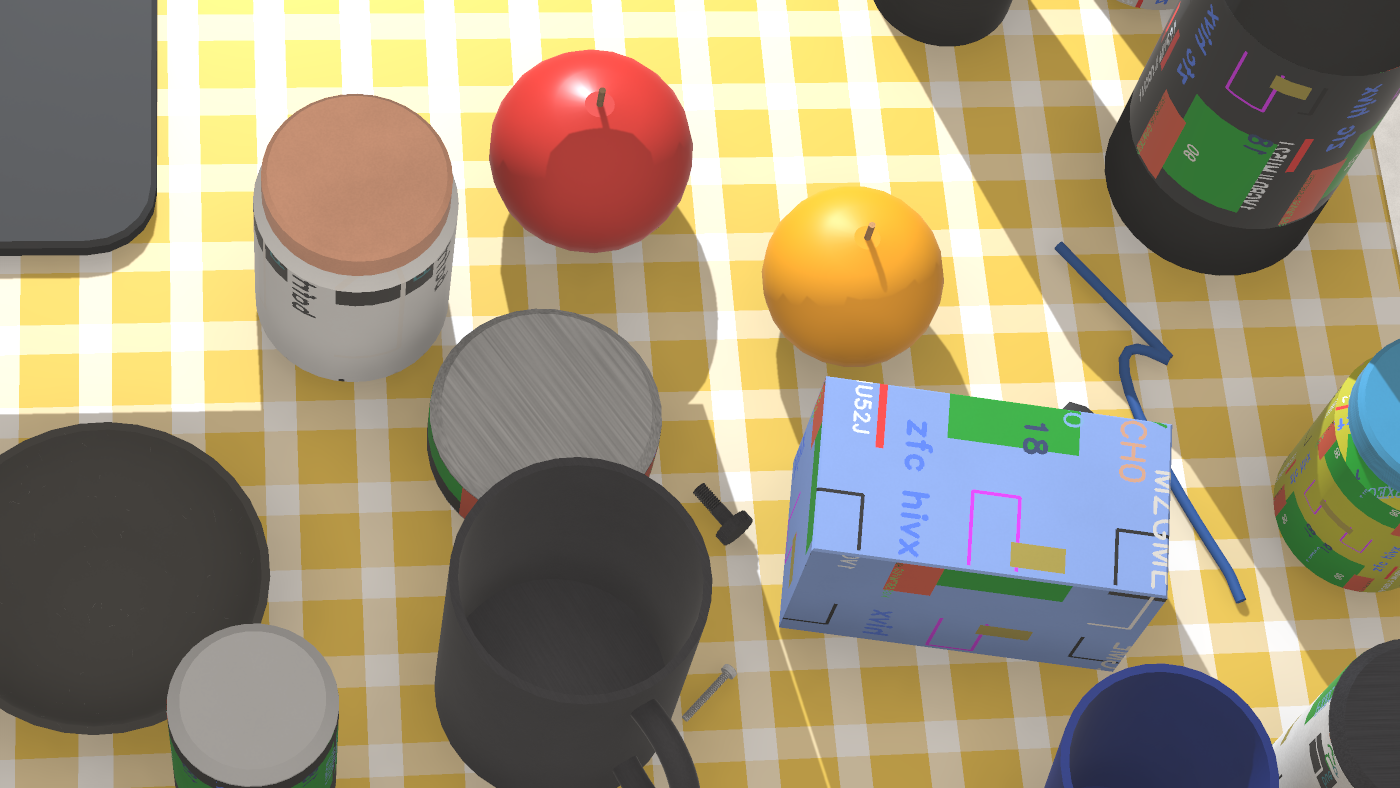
Relative to the camera, the box at [977, 525] sits at a depth of 103.6 cm.
Relative to the camera, the bolt at [723, 516] sits at a depth of 110.0 cm.
Relative to the camera, the point at [0, 169] sits at a depth of 112.2 cm.
Relative to the camera, the bowl at [116, 572] sits at a depth of 106.8 cm.
Relative to the camera, the point at [477, 283] sits at a depth of 113.8 cm.
